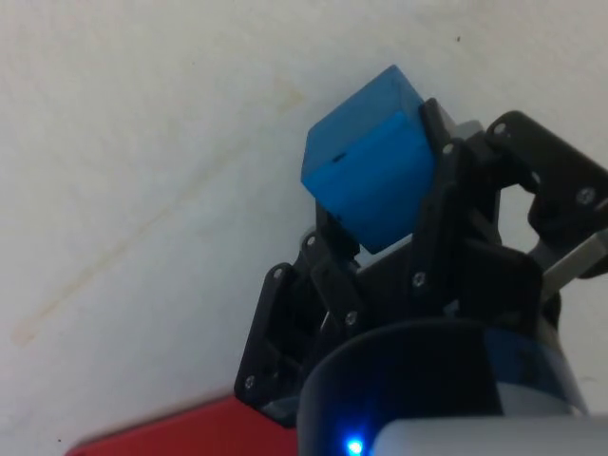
<question>What's the distance to the spot at x=58, y=108 from the camera position (centimeters)? Number only.</question>
<answer>35.4</answer>
<question>Please determine how far apart the spot at x=275, y=247 and the spot at x=122, y=286 are. Use centimeters. Number only.</question>
<answer>11.9</answer>
<question>Is the spot at x=541, y=44 out past 20 cm from the camera? True or false?</question>
<answer>True.</answer>
<question>depth of the spot at x=206, y=300
Use centimeters. Number only.</question>
<answer>42.5</answer>
